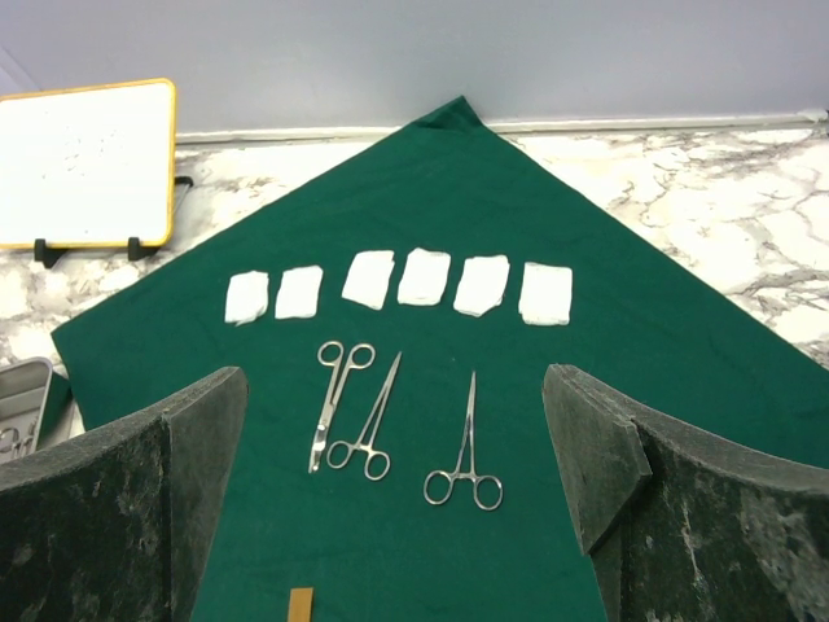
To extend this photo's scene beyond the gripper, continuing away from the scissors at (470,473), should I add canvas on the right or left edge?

left

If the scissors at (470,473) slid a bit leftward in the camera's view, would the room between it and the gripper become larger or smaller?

smaller

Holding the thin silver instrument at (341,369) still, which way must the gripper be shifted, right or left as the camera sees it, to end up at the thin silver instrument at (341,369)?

left

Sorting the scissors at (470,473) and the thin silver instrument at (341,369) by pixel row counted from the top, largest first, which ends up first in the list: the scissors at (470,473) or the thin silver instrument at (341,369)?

the scissors

